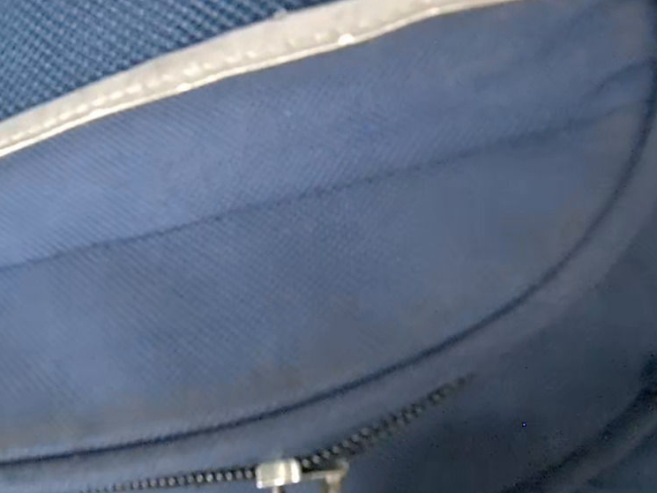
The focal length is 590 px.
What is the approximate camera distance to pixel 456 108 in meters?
0.087

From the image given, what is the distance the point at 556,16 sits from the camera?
0.277 ft

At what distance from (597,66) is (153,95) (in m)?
0.070

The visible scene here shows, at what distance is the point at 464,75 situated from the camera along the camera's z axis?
0.085 metres

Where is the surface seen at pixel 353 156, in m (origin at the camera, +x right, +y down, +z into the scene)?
(0.004, -0.013, 0.091)

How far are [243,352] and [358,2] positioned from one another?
54 mm

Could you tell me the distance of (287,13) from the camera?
0.307 ft

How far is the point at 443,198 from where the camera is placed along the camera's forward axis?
91 mm

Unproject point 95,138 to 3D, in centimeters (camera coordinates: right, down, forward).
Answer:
(-4.1, -1.8, 10.3)

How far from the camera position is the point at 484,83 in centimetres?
8.6

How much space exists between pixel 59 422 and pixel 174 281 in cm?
3.0

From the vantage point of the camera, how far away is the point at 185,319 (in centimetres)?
9.8

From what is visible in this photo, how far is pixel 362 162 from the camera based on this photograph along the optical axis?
0.091m

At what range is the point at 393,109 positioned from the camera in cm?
8.8

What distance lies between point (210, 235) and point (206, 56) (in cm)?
2.8

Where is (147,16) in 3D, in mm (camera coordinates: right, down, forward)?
(-32, -37, 104)

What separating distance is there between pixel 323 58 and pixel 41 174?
0.180 feet
